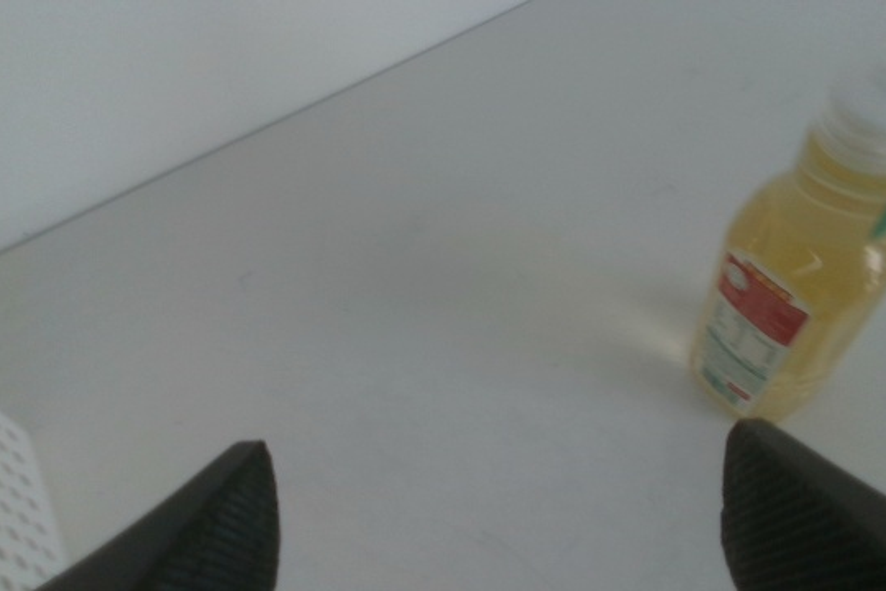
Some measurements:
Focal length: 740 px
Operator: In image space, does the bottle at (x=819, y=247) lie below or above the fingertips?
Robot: above
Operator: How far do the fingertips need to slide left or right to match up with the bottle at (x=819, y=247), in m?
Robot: right: 0.118 metres
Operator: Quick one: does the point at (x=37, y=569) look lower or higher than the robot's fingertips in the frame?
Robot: lower
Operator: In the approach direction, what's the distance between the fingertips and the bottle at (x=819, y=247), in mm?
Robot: 159 millimetres
